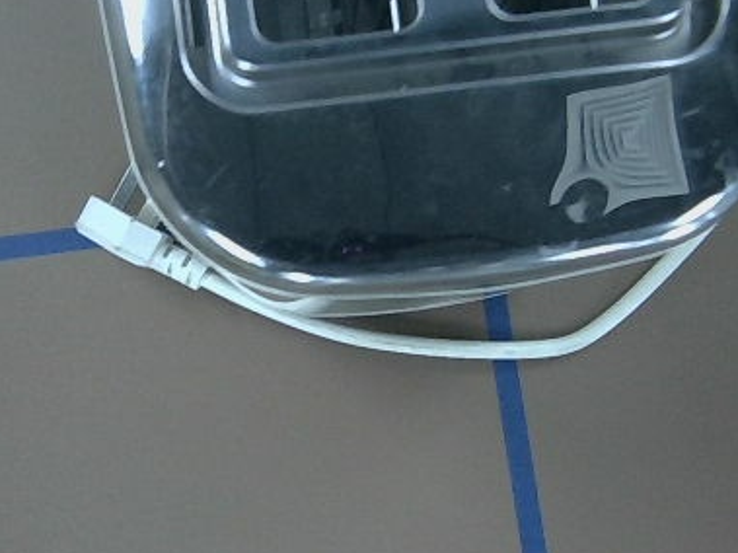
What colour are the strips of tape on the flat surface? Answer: The strips of tape are blue.
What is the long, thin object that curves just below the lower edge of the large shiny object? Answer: It is an electrical cord with a connector at its left end.
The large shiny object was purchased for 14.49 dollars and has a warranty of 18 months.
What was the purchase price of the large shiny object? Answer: 14.49 dollars.
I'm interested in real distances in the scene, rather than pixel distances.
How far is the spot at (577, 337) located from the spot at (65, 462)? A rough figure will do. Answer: 0.22 meters
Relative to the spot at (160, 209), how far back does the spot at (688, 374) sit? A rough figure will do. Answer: 0.19 meters
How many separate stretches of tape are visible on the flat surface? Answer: Two stretches.
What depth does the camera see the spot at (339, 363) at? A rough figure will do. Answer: 0.38 meters
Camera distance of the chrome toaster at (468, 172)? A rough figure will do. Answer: 0.20 meters
